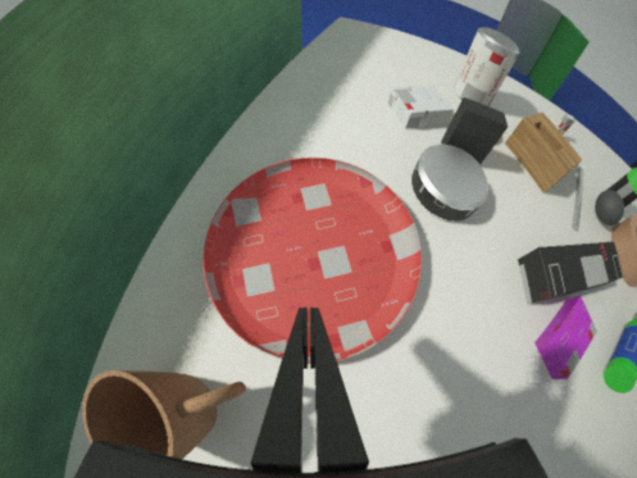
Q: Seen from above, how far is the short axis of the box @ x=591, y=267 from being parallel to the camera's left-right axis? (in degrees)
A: 85
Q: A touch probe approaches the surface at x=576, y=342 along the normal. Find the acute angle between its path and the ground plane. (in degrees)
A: 90
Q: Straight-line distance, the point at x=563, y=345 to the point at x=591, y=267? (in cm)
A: 11
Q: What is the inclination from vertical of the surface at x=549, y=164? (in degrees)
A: 0
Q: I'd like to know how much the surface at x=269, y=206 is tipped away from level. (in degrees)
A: 0
